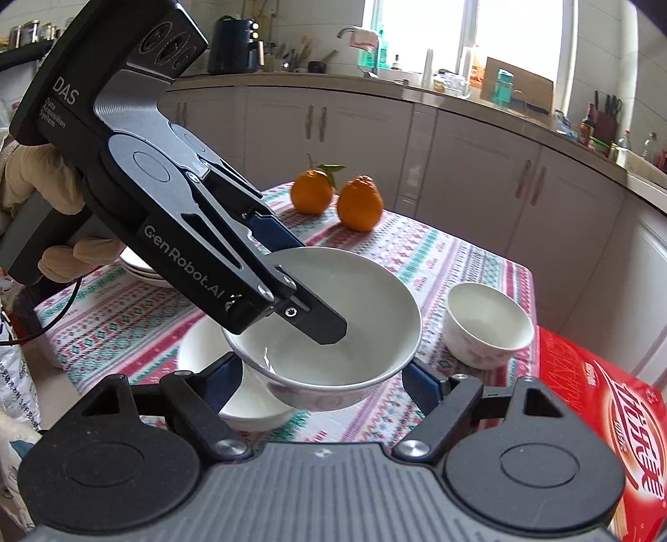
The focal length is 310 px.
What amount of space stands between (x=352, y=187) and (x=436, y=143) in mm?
661

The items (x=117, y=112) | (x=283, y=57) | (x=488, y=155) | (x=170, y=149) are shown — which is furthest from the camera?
(x=283, y=57)

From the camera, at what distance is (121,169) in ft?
0.252

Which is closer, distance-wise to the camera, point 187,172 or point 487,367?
point 187,172

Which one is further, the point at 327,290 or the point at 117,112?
the point at 327,290

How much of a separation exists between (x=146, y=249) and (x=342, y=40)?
5.716ft

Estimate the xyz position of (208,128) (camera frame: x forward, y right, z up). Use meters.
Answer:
(1.348, -0.583, 0.799)

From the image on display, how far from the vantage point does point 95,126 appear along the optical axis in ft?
0.260

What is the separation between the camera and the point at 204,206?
11.7 cm

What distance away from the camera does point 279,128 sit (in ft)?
3.891

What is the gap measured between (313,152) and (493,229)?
76.2 cm

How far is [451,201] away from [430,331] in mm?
840

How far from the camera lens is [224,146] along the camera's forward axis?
1363 mm

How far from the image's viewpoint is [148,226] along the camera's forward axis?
84 mm

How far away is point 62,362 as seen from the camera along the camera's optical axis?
0.745 ft

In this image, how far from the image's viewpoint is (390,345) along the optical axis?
0.159 metres

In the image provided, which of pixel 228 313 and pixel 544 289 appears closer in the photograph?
pixel 228 313

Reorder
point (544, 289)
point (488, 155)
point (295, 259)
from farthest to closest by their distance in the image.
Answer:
point (544, 289)
point (488, 155)
point (295, 259)

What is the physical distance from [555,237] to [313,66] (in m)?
1.419

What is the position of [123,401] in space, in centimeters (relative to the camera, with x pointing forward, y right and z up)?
(6.8, -5.5, -3.2)

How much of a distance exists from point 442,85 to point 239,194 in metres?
1.376

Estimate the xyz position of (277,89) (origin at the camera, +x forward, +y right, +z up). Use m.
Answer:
(1.088, -0.189, 0.811)

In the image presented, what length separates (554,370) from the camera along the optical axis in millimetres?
310
